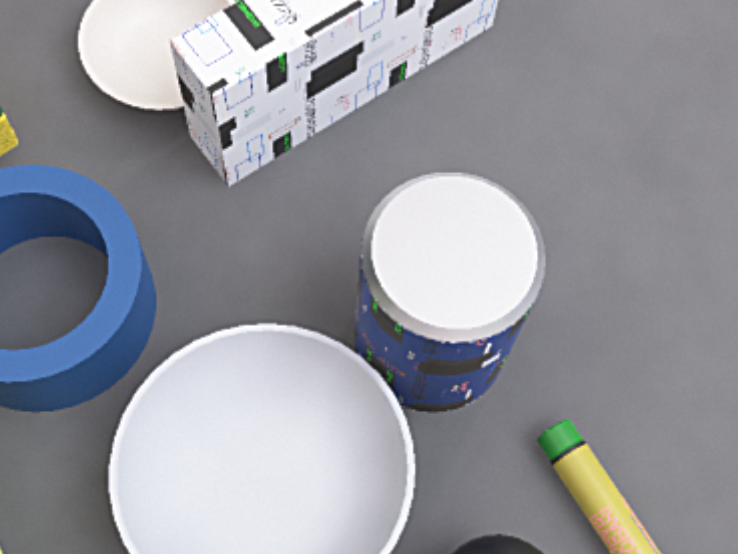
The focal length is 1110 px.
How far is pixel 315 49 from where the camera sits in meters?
0.511

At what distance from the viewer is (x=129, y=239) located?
0.503 meters

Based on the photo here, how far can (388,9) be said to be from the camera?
1.717 ft

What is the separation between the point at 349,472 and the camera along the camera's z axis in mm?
507

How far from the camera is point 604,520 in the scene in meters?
0.493

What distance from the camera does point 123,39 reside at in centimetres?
59.3

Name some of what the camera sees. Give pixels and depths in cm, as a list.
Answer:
- can (446,288): 43.2 cm
- bowl (261,474): 50.8 cm

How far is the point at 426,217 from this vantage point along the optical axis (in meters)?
0.444
